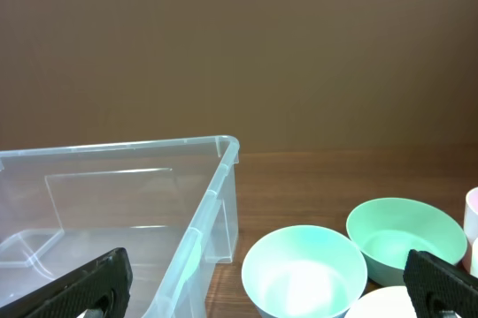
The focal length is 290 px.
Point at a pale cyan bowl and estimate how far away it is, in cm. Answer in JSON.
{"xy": [304, 266], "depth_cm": 32.7}
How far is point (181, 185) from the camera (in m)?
0.386
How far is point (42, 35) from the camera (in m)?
0.568
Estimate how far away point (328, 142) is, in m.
0.622
